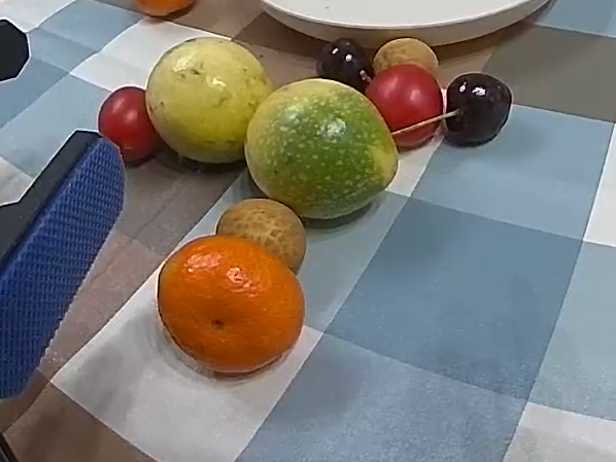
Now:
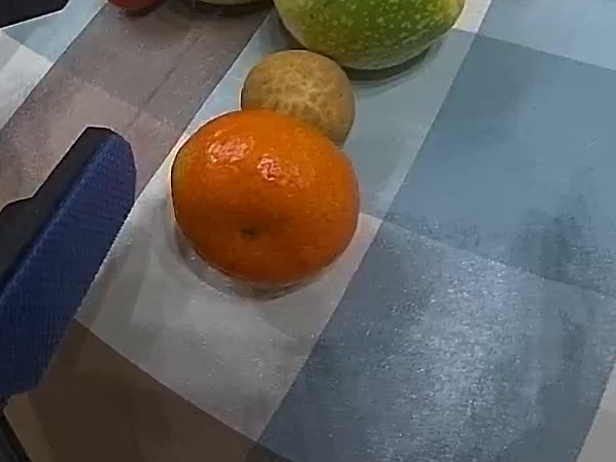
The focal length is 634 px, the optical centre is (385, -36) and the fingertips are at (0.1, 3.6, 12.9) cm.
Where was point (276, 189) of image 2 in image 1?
[241, 290]
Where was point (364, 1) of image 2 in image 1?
[316, 163]
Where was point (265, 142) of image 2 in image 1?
[235, 256]
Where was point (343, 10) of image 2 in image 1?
[300, 169]
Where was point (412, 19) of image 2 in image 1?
[354, 178]
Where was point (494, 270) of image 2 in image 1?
[414, 373]
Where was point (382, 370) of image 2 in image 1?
[317, 444]
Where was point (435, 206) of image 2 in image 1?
[367, 324]
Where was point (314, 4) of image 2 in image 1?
[278, 163]
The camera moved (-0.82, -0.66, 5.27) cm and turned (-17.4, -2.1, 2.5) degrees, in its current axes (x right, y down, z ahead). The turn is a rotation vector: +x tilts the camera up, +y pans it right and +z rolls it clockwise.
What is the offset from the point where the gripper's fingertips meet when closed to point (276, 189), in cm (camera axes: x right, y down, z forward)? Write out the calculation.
Match in image 1: (241, 290)
Lens distortion: too large to triangulate
Depth by eye ≈ 13.1 cm
Right of the camera ≈ -2.4 cm
Down from the camera ≈ 4.9 cm
From the fingertips = (right, down, depth) - fingertips = (-2.4, 4.9, 13.1) - (0.1, 3.6, 12.9) = (-2.5, 1.3, 0.2) cm
Between the fingers? maybe
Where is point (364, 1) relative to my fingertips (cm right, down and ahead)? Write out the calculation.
Match in image 1: (316, 163)
Lens distortion: too large to triangulate
Depth by eye ≈ 16.8 cm
Right of the camera = (x - centre x) · depth / focal length = (364 - 385) · 16.8 / 634 = -0.6 cm
Down from the camera = (y - centre y) · depth / focal length = (1 - (-36)) · 16.8 / 634 = 1.0 cm
From the fingertips = (right, down, depth) - fingertips = (-0.6, 1.0, 16.8) - (0.1, 3.6, 12.9) = (-0.7, -2.6, 3.9) cm
Between the fingers? no
